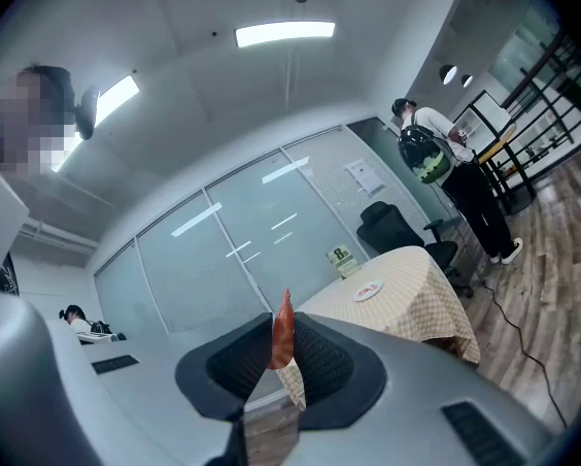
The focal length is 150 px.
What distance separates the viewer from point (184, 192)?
161.5 centimetres

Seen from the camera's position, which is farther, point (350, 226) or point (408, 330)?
point (350, 226)

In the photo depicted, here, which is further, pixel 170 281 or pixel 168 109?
pixel 168 109

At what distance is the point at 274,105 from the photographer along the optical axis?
6.868 ft

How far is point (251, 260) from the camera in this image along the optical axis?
4.774 ft

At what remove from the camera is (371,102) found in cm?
223.0

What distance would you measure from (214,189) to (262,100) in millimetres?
1780

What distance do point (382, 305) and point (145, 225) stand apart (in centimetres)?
231.0

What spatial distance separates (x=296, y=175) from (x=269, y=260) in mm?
1009

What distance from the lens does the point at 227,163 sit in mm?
1753

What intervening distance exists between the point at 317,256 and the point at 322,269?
0.456ft

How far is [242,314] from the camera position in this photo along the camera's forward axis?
129.7cm

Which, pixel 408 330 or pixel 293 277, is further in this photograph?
pixel 293 277

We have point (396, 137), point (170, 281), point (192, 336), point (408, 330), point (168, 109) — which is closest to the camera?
point (408, 330)

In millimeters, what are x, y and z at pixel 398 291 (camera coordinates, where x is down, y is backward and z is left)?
(206, -482, -388)

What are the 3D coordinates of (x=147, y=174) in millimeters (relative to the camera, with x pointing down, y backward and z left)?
(-831, -1623, 1983)

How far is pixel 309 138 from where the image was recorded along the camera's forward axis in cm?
194.9

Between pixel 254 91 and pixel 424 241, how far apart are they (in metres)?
3.273

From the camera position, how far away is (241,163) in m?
1.737

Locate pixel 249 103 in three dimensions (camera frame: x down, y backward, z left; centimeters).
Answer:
(-208.8, -204.3, 62.7)

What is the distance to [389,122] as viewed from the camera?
7.136ft

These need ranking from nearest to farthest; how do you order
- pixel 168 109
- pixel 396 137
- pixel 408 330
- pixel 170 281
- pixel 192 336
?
pixel 408 330, pixel 192 336, pixel 170 281, pixel 168 109, pixel 396 137

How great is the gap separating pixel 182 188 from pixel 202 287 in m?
1.211
